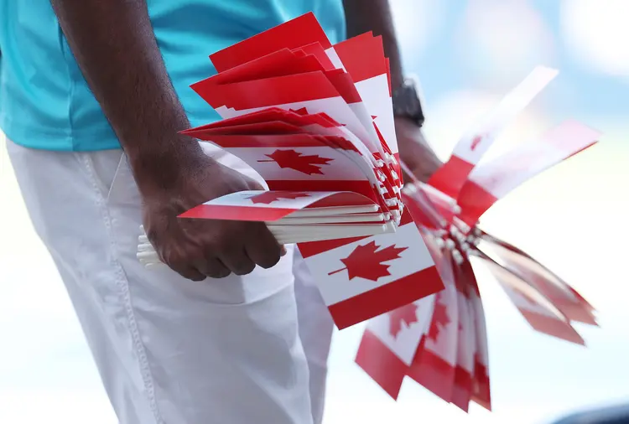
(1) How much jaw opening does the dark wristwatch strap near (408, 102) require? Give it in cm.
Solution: I'd say 2.4 cm.
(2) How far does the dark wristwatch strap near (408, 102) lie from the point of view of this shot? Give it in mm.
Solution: Roughly 1084 mm.
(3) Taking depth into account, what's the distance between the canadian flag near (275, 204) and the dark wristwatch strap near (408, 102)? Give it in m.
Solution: approx 0.341 m
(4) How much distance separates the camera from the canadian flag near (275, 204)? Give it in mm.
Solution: The depth is 776 mm.
